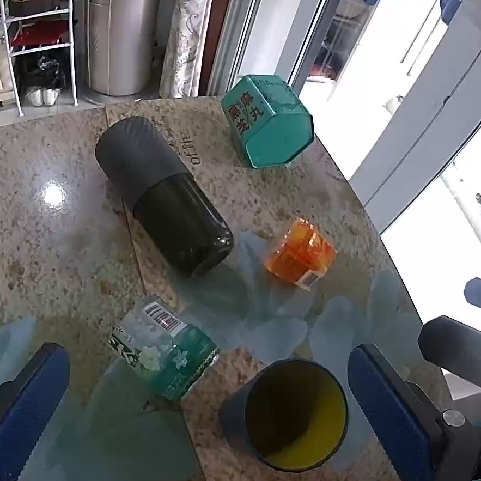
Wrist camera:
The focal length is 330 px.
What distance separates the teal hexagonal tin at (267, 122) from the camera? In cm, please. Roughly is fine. 37cm
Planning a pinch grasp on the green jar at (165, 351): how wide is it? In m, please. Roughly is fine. 0.07m
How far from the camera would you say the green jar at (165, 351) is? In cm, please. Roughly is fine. 24cm
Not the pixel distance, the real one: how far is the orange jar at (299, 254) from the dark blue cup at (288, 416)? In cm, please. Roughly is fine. 15cm
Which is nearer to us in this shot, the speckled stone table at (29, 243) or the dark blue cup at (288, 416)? The dark blue cup
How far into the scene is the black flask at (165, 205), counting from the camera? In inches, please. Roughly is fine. 12in
